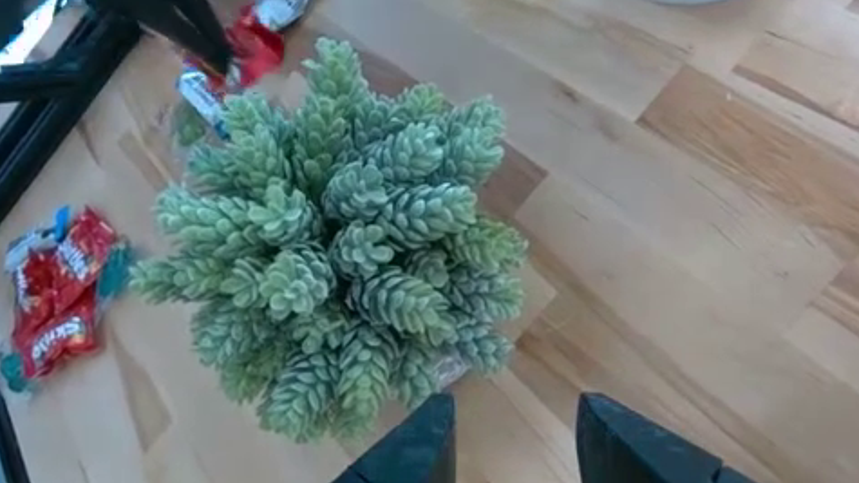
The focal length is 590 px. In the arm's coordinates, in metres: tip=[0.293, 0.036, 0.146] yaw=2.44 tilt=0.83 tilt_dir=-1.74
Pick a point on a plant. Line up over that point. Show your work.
Plant: at (339, 245)
Going straight down, the gripper lands at: (681, 471)
Error right in the picture ≈ -0.079 m
Error up in the picture ≈ 0.067 m
Picture right, in the arm's axes = (cos(yaw), sin(yaw)) = (cos(2.44), sin(2.44)) = (-0.764, 0.645)
Picture up, in the arm's axes = (-sin(yaw), cos(yaw)) = (-0.645, -0.764)
Move = error right × picture right + error up × picture up = -0.079 × (-0.764, 0.645) + 0.067 × (-0.645, -0.764) = (0.017, -0.102) m
Target = tip + move = (0.293, 0.036) + (0.017, -0.102) = (0.310, -0.066) m
Length of the move = √(0.017² + (-0.102)²) = 0.103 m
Already lined up (within 0.02 m)? 0.103 ≥ 0.02, so no
